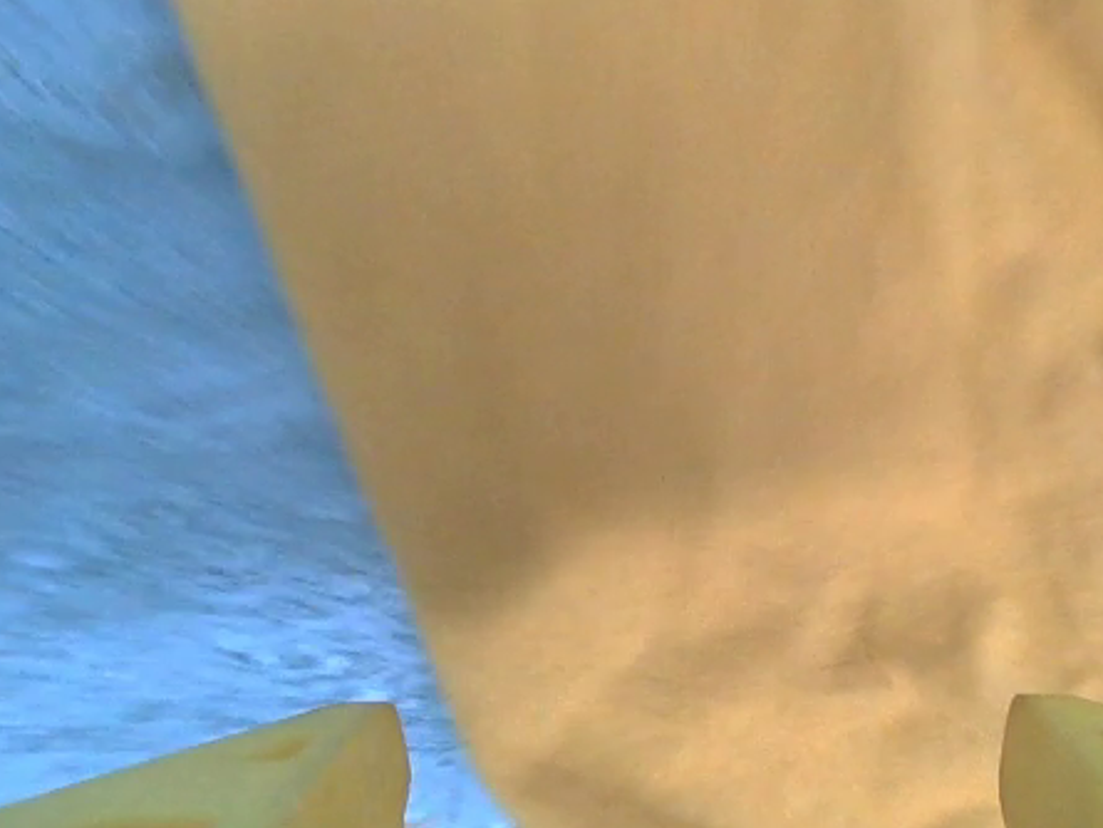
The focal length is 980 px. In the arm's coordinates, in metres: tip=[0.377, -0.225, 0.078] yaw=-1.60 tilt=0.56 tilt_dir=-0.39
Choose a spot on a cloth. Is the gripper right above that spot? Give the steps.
Cloth: pixel (868, 239)
Where the gripper would land: (617, 641)
Gap right in the picture ≈ 0.040 m
Gap up in the picture ≈ 0.064 m
Picture right, in the arm's axes = (cos(yaw), sin(yaw)) = (cos(-1.60), sin(-1.60)) = (-0.029, -1.000)
Picture up, in the arm's axes = (-sin(yaw), cos(yaw)) = (1.000, -0.029)
Move = gap right · picture right + gap up · picture up = 0.040 · (-0.029, -1.000) + 0.064 · (1.000, -0.029) = (0.063, -0.042) m
New position = tip + move = (0.377, -0.225) + (0.063, -0.042) = (0.440, -0.267) m
Distance to move = √(0.063² + (-0.042)²) = 0.076 m
Lined up (within 0.02 m)? 0.076 ≥ 0.02, so no
